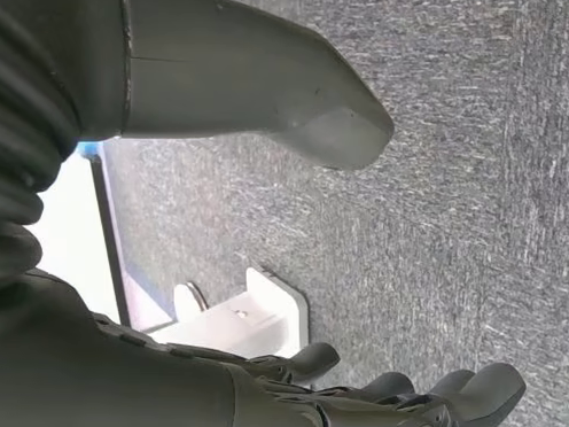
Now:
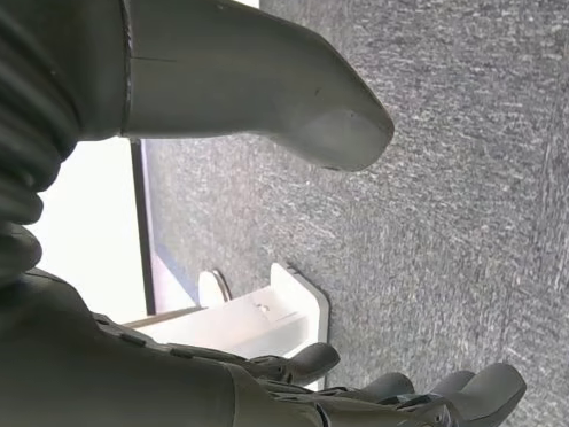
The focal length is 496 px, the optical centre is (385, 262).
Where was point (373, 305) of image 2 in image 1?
[351, 299]
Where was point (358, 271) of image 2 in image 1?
[333, 267]
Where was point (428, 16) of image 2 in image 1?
[379, 9]
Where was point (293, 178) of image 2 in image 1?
[260, 182]
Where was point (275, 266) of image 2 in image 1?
[251, 272]
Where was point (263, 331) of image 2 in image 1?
[244, 335]
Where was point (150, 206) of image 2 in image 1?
[117, 225]
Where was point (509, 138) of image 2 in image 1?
[468, 120]
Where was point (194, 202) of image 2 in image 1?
[162, 216]
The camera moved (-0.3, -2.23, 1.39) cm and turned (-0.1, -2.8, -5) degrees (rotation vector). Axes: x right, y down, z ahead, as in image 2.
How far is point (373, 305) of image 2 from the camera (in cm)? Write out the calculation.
Match in image 1: (351, 299)
Lens distortion: small
With the camera's turn undone = (351, 299) rotated by (0.1, 2.8, 5) degrees = (372, 296)
Disparity in y = 296 - 305 = -9 px, too small to triangulate
Depth by eye ≈ 124.2 cm
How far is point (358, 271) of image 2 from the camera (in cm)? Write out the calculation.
Match in image 1: (333, 267)
Lens distortion: small
With the camera's turn undone = (333, 267) rotated by (0.1, 2.8, 5) degrees = (357, 263)
Disparity in y = 263 - 271 = -8 px, too small to triangulate
Depth by eye ≈ 127.3 cm
